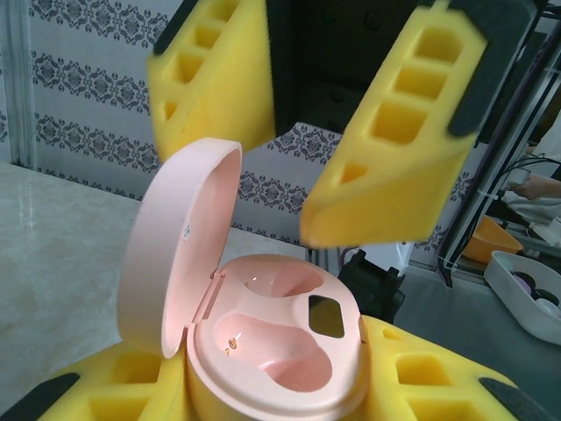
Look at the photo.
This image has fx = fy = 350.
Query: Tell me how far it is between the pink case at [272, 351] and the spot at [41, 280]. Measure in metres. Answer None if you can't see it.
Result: 0.534
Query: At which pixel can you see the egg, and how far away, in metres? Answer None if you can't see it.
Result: None
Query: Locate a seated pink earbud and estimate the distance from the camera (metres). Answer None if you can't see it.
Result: None
